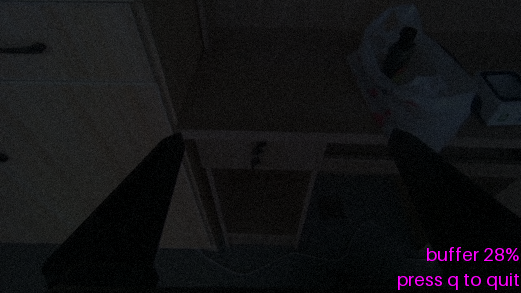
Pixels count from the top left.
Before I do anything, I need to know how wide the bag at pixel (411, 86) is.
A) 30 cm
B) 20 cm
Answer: A
